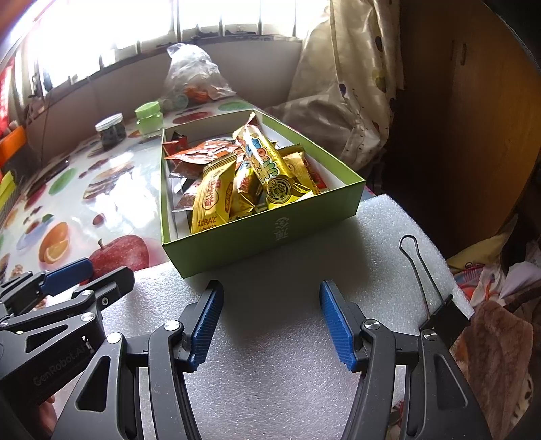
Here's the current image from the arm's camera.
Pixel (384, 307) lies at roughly 11.5 cm from the camera.
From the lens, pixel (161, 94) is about 44.9 cm away.
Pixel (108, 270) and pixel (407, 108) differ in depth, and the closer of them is pixel (108, 270).
